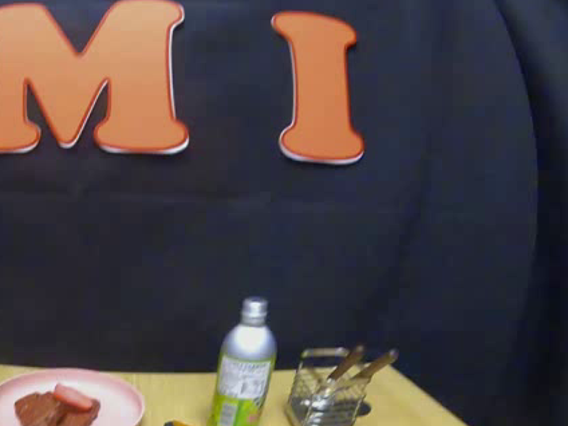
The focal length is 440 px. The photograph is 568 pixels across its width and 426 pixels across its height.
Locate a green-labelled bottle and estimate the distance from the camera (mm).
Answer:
[245, 371], 422 mm

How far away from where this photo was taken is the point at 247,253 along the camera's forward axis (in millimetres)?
735

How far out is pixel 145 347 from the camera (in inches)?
27.70

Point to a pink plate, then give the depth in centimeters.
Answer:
[63, 413], 41.0 centimeters

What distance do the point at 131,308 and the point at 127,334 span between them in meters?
0.054

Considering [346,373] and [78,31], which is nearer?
[346,373]

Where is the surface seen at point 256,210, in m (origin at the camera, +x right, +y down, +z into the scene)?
(-0.046, -0.004, 0.734)

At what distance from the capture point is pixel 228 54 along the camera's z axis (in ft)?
2.318

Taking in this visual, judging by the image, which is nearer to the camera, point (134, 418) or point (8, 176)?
point (134, 418)

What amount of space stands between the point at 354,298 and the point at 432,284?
17.9 cm

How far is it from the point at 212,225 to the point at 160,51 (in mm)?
342

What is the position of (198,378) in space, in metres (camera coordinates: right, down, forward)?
(-0.114, 0.287, 0.624)

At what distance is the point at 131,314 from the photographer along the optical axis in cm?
69.3

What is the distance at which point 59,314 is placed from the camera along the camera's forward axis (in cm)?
66.4

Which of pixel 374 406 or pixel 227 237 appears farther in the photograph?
pixel 227 237

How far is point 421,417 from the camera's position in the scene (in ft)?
1.753

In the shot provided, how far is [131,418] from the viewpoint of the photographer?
17.47 inches

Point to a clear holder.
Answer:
(327, 394)

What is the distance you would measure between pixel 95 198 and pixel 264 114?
326 millimetres

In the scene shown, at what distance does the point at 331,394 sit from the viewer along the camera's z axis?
1.520ft
